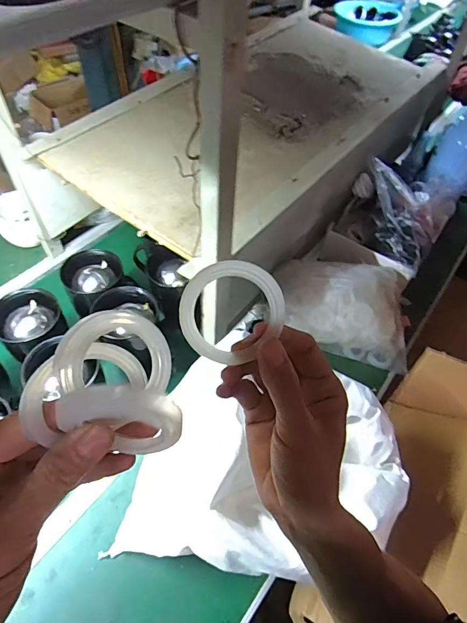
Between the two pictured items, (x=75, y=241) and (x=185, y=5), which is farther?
(x=75, y=241)

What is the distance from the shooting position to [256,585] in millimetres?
649

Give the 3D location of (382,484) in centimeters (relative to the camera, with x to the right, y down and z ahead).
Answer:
(21.9, 25.4, 57.5)

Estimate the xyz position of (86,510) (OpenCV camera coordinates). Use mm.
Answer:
(-270, 367, 723)

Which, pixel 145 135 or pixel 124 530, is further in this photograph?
pixel 145 135

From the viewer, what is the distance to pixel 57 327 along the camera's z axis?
2.619 feet

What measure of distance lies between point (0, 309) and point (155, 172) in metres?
0.434

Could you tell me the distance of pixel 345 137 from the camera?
37.98 inches

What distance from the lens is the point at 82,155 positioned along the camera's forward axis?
876 mm

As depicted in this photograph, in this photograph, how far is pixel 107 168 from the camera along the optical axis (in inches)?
33.70

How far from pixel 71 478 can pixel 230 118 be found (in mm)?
396

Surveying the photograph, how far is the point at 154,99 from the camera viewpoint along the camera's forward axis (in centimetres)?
106.6

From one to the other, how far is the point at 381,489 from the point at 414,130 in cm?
130.7

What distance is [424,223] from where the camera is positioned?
40.30 inches

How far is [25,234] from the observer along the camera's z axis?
3.608 ft

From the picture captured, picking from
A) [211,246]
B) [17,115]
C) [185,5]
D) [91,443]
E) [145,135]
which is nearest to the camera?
[91,443]

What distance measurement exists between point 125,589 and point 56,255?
824 millimetres

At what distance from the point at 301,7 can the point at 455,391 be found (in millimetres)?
1439

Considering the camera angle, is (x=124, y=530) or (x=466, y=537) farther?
(x=124, y=530)

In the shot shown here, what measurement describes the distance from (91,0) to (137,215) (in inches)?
17.02

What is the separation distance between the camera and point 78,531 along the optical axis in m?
0.702

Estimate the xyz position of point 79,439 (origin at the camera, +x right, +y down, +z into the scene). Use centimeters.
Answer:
(-7.1, 6.0, 18.2)

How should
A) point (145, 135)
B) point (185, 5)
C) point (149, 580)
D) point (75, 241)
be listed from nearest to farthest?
point (185, 5)
point (149, 580)
point (145, 135)
point (75, 241)
